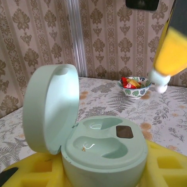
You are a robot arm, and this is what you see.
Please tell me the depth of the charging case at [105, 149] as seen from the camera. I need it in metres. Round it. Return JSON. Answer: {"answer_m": 0.07}
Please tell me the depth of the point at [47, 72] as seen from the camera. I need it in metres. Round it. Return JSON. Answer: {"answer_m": 0.06}
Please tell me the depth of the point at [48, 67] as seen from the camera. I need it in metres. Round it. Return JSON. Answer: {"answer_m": 0.06}
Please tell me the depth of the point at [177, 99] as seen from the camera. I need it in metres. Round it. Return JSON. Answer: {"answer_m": 0.51}
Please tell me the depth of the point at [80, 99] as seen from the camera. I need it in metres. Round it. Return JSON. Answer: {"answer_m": 0.58}
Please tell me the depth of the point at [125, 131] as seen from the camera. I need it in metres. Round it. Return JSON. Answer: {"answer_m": 0.08}
